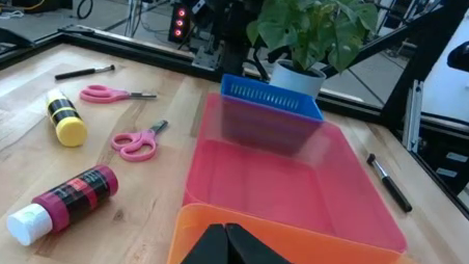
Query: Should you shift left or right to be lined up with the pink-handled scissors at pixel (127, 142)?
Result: left
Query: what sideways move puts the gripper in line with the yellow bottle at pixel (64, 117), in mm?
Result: left by 159 millimeters
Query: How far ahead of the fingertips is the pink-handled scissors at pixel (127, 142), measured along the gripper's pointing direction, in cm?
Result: about 32.5 centimeters
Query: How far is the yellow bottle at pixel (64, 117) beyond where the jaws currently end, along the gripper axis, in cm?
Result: about 28.8 centimeters
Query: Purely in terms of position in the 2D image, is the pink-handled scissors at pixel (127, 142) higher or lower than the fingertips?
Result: higher
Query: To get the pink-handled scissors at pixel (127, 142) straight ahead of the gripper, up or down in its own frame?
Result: down
